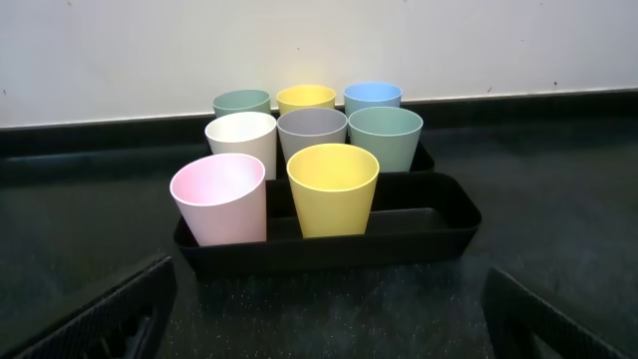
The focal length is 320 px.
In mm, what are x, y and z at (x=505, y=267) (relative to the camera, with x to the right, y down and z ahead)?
(169, 76, 279)

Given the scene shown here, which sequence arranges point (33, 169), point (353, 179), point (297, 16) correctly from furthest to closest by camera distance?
point (33, 169) > point (297, 16) > point (353, 179)

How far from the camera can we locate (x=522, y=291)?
0.265 ft

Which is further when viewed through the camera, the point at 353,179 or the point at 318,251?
the point at 353,179

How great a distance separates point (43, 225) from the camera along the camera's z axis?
37.0 cm

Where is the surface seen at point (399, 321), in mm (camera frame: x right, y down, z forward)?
(66, 106, 243)

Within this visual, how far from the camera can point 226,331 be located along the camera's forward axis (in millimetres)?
245

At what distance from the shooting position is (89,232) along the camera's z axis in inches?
13.94

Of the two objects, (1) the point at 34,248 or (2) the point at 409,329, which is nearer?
(2) the point at 409,329

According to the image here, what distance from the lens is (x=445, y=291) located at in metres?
0.26

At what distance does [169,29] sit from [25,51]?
21.1 cm

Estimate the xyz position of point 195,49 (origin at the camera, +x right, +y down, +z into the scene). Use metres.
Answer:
(-0.163, -0.184, 0.452)

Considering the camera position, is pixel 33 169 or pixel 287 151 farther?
pixel 33 169

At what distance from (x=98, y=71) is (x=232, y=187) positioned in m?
0.34

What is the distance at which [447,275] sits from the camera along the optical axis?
10.88 inches

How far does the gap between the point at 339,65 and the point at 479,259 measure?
31.4 cm

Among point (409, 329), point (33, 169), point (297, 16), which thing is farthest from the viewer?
point (33, 169)

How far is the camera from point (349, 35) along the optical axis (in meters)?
0.44

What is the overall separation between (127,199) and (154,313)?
1.221ft

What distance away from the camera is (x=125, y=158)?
50.2 centimetres

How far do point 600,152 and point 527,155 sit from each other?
99 millimetres

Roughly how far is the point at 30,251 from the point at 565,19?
0.72 metres

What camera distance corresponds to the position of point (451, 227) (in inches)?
12.52
